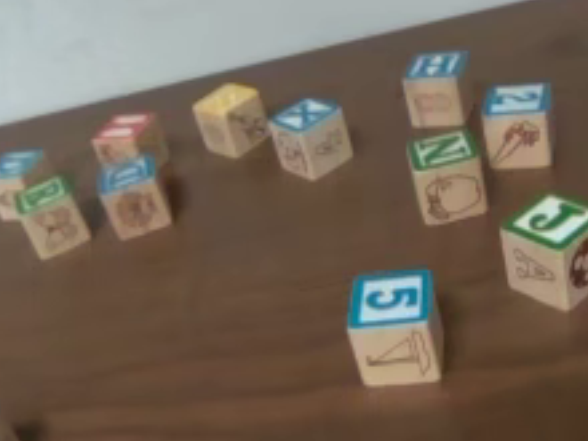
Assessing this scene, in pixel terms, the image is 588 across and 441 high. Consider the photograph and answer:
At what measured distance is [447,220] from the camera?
0.405 metres

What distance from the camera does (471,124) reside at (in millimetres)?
475

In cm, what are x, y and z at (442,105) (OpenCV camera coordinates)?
(8.0, -6.2, 46.9)

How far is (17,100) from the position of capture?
639 millimetres

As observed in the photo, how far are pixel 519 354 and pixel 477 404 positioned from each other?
2.9cm

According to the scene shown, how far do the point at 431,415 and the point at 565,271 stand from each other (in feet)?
0.246

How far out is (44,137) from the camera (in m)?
0.613

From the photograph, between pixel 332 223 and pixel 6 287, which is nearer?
pixel 332 223

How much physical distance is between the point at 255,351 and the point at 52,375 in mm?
96

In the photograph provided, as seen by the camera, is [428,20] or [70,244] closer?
[70,244]

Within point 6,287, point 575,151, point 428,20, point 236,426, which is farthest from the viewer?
point 428,20

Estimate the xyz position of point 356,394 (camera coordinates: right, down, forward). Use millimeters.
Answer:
(24, 66, 330)

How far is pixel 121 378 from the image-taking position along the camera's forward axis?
0.374m

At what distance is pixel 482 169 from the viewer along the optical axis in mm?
432

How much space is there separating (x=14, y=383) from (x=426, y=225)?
0.662 feet

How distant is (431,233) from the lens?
40.2cm

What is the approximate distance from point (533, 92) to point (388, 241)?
10.3 cm

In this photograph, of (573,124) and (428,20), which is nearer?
(573,124)

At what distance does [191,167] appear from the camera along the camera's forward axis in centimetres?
51.7

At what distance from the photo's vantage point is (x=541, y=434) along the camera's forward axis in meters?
0.292

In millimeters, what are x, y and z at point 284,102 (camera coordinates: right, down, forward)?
(-6, -75, 558)

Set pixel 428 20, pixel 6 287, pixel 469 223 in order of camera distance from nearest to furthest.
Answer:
pixel 469 223 < pixel 6 287 < pixel 428 20

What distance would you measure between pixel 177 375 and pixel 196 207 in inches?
5.22
